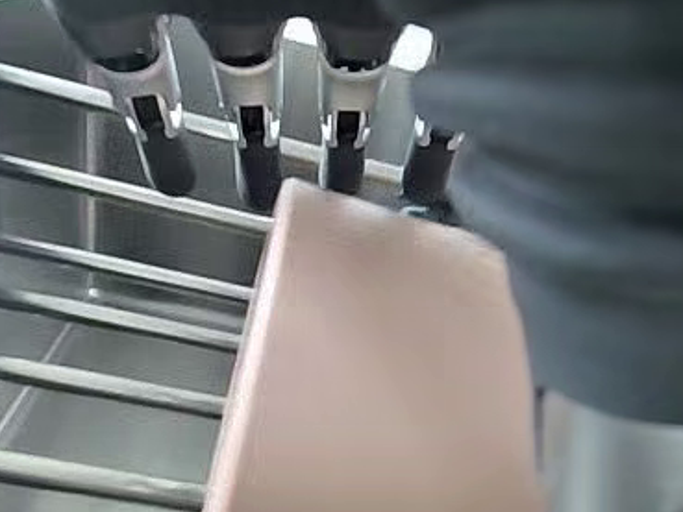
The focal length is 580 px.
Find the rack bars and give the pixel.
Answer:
(71, 377)

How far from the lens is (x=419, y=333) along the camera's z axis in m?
0.09

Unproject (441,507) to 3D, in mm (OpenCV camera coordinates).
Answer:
(14, 35, 78)

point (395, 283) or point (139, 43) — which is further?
point (139, 43)

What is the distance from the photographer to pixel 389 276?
0.10m

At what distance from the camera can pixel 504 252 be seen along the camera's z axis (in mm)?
59

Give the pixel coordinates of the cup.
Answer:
(382,426)

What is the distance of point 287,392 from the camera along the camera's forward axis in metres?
0.08

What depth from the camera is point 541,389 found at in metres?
0.06

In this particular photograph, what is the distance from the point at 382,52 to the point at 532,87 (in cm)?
9.3

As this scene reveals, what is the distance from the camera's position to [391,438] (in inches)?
3.10

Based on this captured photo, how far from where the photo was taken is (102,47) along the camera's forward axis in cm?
11.8

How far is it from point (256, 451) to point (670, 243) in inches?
2.09

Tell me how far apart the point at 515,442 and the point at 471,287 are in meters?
0.03

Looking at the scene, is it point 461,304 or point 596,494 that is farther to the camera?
point 461,304

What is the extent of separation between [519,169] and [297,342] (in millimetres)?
41

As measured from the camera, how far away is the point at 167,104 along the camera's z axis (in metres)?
0.15

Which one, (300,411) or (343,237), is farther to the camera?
(343,237)

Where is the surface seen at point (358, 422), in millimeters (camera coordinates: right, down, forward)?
(2, 23, 78)
